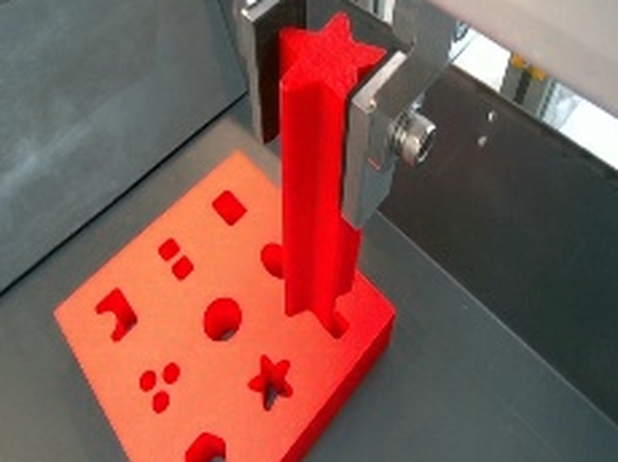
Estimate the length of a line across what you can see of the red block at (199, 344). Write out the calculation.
Real size ~ 23.3 cm
Edge pixels: (114, 257), (304, 452)
Apparent size = sqrt((304 - 114)**2 + (452 - 257)**2) = 272 px
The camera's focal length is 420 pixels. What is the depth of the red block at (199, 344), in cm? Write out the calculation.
Distance from the camera = focal length * real size / apparent size = 420 * 23.3 / 272 = 36.0 cm
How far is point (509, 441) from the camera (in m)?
0.371
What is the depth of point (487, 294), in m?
0.423
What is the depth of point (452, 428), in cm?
37.8
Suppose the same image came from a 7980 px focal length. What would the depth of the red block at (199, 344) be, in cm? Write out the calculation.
Distance from the camera = focal length * real size / apparent size = 7980 * 23.3 / 272 = 683.6 cm
